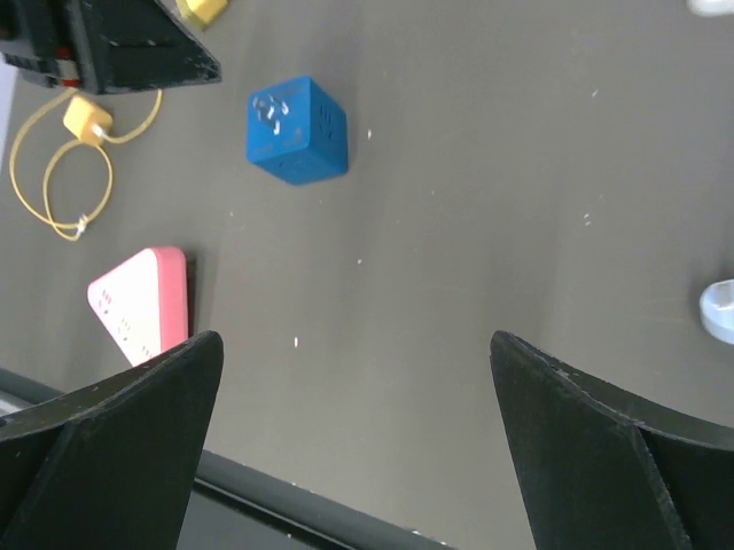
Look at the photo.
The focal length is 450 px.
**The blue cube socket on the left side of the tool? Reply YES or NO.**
YES.

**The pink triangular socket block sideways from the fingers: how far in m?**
0.209 m left.

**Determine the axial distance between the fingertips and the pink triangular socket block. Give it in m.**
0.172 m.

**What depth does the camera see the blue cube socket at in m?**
0.333 m.

